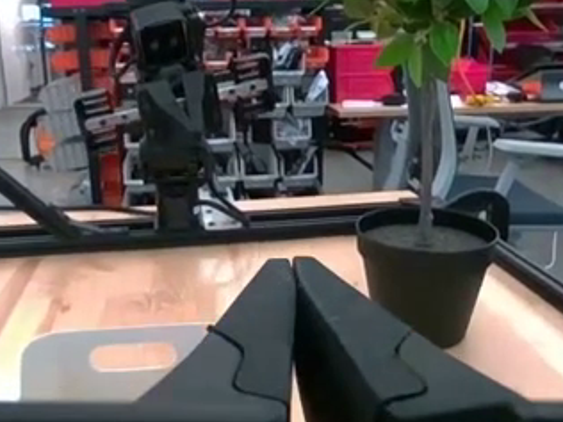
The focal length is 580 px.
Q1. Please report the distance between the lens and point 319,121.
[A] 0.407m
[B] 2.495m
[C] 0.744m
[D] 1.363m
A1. B

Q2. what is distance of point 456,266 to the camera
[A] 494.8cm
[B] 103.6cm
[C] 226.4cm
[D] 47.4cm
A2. D

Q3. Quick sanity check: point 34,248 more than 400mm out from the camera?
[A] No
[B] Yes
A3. B

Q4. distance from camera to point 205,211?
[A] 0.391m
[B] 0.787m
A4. B

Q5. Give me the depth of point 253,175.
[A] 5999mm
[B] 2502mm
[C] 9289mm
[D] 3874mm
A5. B

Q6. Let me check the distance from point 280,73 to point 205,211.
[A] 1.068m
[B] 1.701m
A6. B

